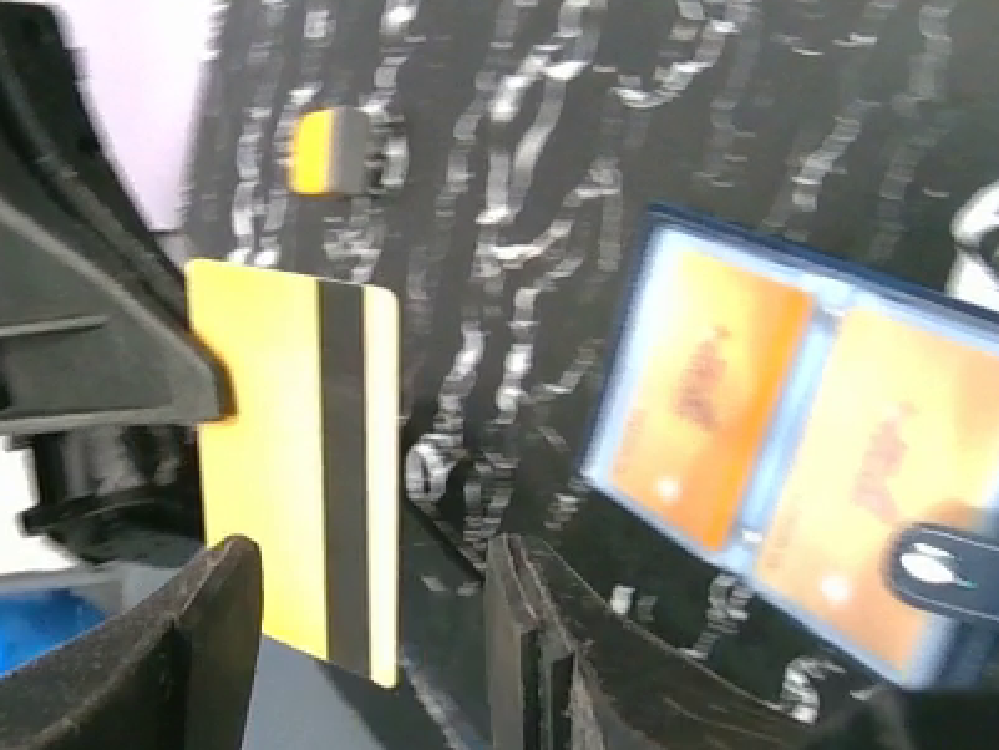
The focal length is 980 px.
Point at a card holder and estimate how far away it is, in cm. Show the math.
Position in the image: (808, 407)
Edge pixels: (794, 616), (905, 286)
Apparent span = √((905 - 794)² + (616 - 286)²) = 348 px
Real span ≈ 9.8 cm
Depth = focal length · real span / apparent span = 980 · 9.8 / 348 = 27.6 cm
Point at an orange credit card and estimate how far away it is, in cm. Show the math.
Position in the image: (918, 417)
Edge pixels: (834, 633), (947, 340)
Apparent span = √((947 - 834)² + (633 - 340)²) = 314 px
Real span ≈ 8.5 cm
Depth = focal length · real span / apparent span = 980 · 8.5 / 314 = 26.5 cm
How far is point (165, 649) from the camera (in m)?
0.096
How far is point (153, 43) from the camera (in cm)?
68.4
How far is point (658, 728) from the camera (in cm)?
7.3
